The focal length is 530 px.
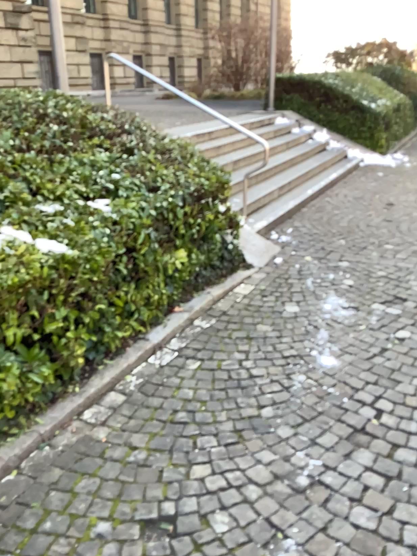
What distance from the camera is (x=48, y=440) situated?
8.34 ft

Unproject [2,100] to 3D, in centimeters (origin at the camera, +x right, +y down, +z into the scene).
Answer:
(-157, -136, 406)

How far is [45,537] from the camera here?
2.01 m

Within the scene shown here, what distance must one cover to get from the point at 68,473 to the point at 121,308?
1.13m

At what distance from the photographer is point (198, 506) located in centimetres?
215

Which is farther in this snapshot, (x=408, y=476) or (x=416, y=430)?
(x=416, y=430)

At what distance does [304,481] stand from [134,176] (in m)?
2.43

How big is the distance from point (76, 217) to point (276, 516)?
6.31ft

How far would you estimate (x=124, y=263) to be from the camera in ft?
10.7

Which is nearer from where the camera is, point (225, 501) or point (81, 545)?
point (81, 545)

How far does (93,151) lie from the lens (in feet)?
12.7

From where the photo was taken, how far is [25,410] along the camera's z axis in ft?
8.43

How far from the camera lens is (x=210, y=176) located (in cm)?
443

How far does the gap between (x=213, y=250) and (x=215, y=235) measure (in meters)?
0.13

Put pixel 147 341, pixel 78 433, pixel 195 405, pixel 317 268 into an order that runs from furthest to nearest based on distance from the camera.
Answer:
pixel 317 268
pixel 147 341
pixel 195 405
pixel 78 433

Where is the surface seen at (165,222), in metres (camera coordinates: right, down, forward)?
(-0.30, -0.39, 3.74)

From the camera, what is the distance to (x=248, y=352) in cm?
339

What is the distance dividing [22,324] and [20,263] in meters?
0.29

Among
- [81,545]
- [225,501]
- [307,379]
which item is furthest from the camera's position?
[307,379]

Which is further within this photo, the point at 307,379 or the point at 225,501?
the point at 307,379

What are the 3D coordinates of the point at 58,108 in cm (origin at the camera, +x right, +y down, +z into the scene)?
(-124, -140, 438)

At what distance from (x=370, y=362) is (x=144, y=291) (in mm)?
1475

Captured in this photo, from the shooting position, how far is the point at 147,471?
2361 millimetres
